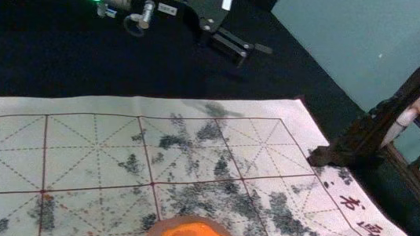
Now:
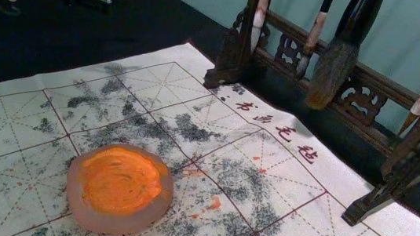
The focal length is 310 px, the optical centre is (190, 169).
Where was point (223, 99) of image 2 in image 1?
[326, 184]
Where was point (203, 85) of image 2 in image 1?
[307, 159]
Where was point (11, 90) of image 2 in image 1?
[107, 109]
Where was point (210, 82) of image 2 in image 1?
[317, 160]
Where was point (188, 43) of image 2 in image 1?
[298, 100]
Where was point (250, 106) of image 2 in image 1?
[356, 204]
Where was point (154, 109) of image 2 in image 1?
[249, 176]
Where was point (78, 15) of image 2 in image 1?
[191, 34]
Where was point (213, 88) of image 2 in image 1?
[317, 167]
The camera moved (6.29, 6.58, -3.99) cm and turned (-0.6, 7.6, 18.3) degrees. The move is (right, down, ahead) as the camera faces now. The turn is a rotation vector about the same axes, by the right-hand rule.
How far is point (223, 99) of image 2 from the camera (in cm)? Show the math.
Match in image 1: (326, 184)
Lens distortion: small
Corrected for the turn = (326, 184) rotated by (0.6, -7.6, -18.3) degrees = (278, 145)
Disparity in x = 278 - 223 = 55 px
Pixels from centre = 278 - 190 = 88 px
Depth = (focal length · move right - pixels from centre · move ahead) / disparity = (310 · 6.29 - 88 · (-3.99)) / 55 = (1949.9 - (-351.12)) / 55 = 2301.02 / 55 = 41.8 cm
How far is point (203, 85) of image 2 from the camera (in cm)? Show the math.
Match in image 1: (307, 159)
Lens distortion: small
Corrected for the turn = (307, 159) rotated by (0.6, -7.6, -18.3) degrees = (254, 128)
Disparity in x = 254 - 203 = 51 px
Pixels from centre = 254 - 190 = 64 px
Depth = (focal length · move right - pixels from centre · move ahead) / disparity = (310 · 6.29 - 64 · (-3.99)) / 51 = (1949.9 - (-255.36)) / 51 = 2205.26 / 51 = 43.2 cm
